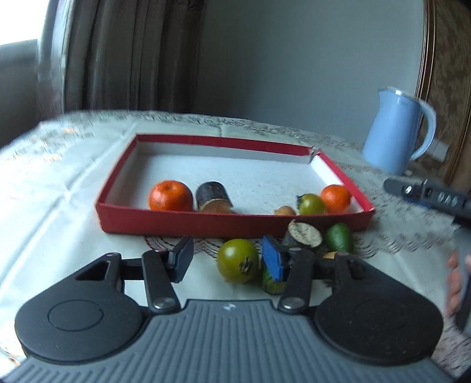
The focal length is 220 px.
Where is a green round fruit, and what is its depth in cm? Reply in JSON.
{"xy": [238, 257], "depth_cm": 15.5}
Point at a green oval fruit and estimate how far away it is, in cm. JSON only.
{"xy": [339, 239], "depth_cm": 19.9}
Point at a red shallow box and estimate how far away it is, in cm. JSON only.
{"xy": [262, 176], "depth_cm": 33.3}
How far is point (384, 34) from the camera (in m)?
0.776
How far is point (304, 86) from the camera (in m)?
1.059
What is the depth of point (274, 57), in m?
1.037
